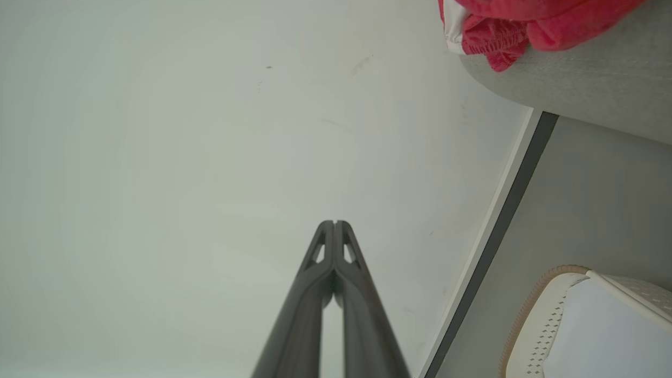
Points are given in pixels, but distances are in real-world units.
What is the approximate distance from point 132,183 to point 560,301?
83.8cm

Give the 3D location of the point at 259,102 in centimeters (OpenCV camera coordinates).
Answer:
(-14.9, -16.6, 52.1)

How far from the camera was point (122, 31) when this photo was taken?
0.46 meters

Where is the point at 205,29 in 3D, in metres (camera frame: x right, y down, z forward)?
(-0.226, -0.275, 0.471)

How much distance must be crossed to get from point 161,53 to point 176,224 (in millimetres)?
358

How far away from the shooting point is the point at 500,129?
0.56 m

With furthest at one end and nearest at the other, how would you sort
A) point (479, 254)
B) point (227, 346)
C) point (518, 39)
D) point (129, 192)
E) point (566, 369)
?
point (227, 346) > point (479, 254) > point (129, 192) > point (566, 369) > point (518, 39)

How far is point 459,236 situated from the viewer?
65.9 cm

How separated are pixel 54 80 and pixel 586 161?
1015 mm

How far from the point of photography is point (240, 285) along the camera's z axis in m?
0.70

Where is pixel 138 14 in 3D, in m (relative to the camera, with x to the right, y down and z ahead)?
(-0.334, -0.296, 0.454)

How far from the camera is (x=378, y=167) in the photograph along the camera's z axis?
58.1 centimetres

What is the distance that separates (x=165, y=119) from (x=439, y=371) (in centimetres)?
110.3

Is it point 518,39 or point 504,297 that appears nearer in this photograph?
point 518,39

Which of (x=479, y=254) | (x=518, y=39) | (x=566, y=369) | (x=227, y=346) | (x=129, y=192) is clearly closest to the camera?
(x=518, y=39)

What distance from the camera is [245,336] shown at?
0.78 metres

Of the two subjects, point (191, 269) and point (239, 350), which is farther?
point (239, 350)

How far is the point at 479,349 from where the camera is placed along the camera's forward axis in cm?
70.4

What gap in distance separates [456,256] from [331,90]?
0.52 meters

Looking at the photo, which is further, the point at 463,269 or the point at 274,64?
the point at 463,269

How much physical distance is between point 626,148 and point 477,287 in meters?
0.47

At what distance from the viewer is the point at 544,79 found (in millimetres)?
234

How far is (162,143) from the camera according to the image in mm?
541
